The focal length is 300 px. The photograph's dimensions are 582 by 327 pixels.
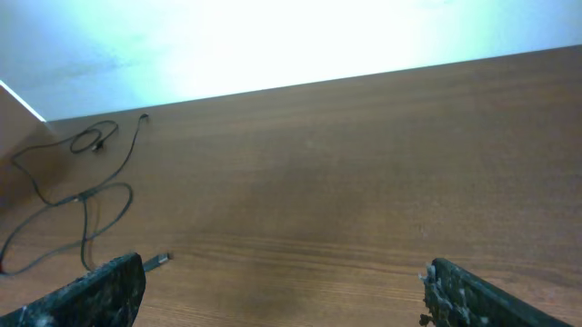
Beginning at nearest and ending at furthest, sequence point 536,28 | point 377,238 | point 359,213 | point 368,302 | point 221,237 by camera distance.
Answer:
1. point 368,302
2. point 377,238
3. point 359,213
4. point 221,237
5. point 536,28

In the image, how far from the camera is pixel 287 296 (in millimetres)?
332

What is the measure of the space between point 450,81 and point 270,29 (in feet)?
1.151

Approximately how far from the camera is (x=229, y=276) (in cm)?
37.0

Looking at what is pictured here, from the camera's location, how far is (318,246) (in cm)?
36.6

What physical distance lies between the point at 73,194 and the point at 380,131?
2.019 ft

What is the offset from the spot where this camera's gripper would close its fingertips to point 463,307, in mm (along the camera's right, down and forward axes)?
(46, 3, -19)

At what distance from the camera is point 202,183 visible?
0.510 m

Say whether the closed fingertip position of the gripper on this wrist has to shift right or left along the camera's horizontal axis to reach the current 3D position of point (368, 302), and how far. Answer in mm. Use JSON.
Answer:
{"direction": "right", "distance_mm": 84}

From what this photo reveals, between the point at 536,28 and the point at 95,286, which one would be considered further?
the point at 536,28

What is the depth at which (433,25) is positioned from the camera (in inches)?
20.58

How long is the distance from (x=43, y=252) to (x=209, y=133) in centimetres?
35.3

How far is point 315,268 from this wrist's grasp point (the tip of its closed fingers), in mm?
269

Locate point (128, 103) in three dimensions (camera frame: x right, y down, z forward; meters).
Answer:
(-0.440, -0.164, 0.809)

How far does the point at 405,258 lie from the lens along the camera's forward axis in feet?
1.068

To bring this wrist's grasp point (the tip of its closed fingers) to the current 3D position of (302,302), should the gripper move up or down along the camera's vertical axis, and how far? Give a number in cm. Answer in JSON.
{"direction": "down", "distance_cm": 11.9}

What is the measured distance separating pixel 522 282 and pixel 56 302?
35.9 cm

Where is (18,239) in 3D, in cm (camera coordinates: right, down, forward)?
(-50.3, 14.3, 54.5)

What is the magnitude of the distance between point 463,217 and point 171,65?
662 mm

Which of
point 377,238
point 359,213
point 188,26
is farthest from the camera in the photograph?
point 188,26

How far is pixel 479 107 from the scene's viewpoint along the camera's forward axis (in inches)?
17.92

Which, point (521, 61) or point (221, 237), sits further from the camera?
point (521, 61)

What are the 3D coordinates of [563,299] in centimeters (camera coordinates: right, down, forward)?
(24.5, 12.2, 26.2)

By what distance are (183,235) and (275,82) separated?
392mm

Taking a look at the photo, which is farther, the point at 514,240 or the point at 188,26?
the point at 188,26

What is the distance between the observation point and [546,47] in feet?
1.676

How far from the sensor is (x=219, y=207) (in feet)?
1.510
